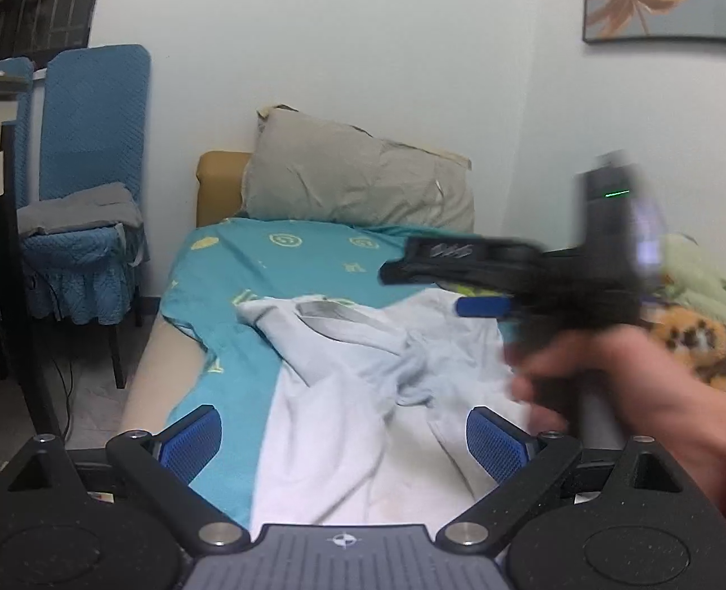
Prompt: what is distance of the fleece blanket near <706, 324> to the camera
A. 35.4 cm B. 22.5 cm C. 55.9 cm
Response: A. 35.4 cm

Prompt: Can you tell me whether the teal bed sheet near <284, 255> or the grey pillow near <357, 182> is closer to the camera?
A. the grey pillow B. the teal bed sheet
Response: B. the teal bed sheet

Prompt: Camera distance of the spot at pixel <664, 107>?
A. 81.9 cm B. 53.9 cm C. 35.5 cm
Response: A. 81.9 cm

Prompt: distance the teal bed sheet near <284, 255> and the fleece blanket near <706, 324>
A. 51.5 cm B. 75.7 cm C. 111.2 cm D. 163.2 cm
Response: B. 75.7 cm

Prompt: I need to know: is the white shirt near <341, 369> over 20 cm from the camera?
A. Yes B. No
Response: A. Yes

